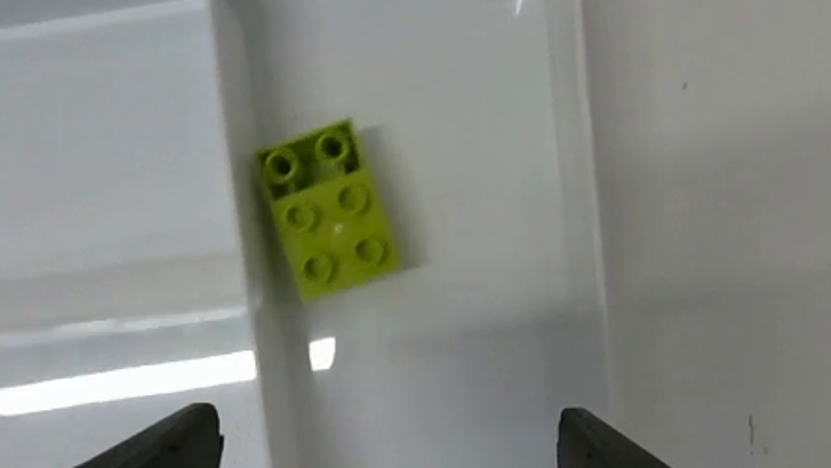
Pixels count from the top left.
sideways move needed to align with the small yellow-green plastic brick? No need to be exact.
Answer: 2 centimetres to the left.
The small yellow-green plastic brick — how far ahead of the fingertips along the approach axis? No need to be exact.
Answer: 9 centimetres.
